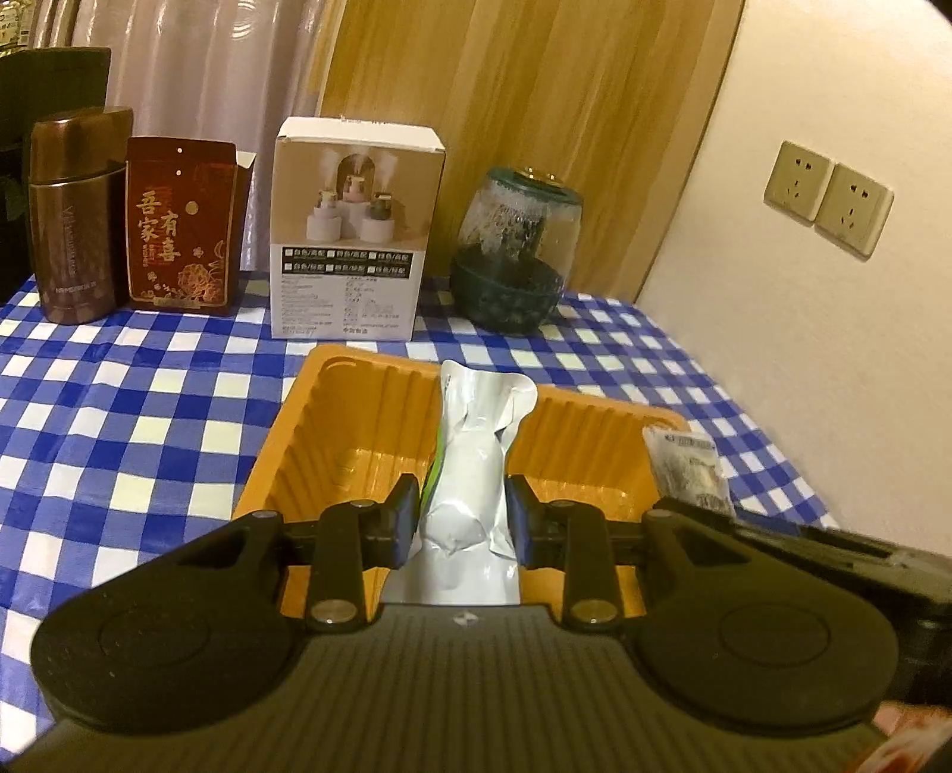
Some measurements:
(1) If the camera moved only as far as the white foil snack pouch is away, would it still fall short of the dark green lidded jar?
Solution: Yes
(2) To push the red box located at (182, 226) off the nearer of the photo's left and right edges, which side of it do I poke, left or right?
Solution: Right
